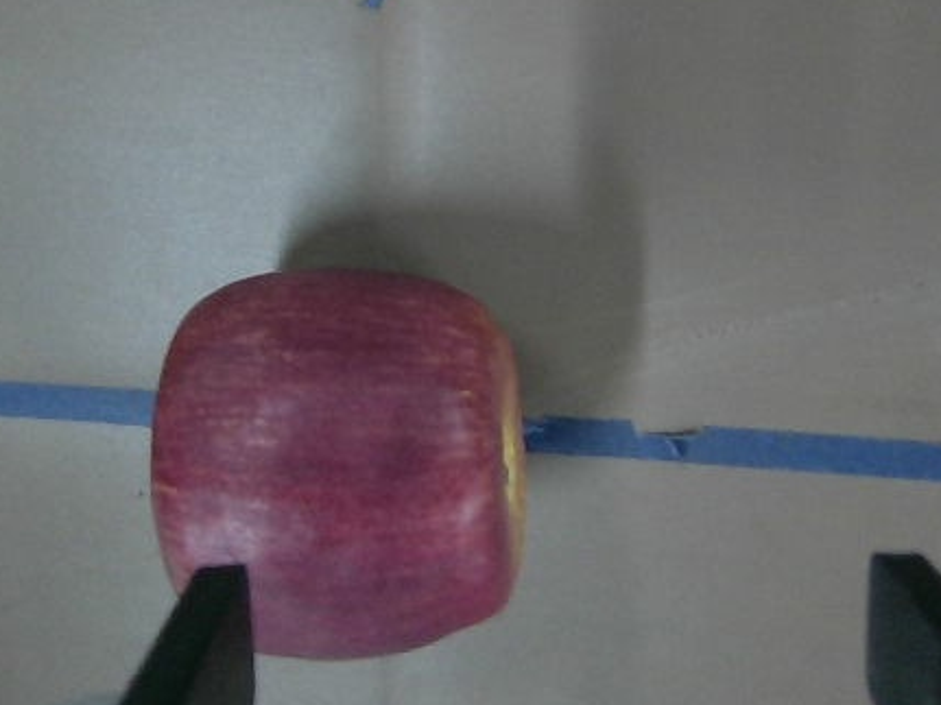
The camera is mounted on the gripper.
Is the red apple's width under 1.1 inches?
no
